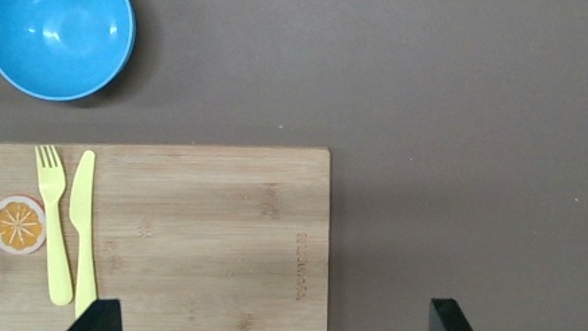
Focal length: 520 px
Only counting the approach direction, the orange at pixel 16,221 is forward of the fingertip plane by 33 centimetres.
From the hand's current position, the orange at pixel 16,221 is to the left.
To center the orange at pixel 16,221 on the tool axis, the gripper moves 27 centimetres to the left and 7 centimetres down.
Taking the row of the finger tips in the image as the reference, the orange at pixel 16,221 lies above it.
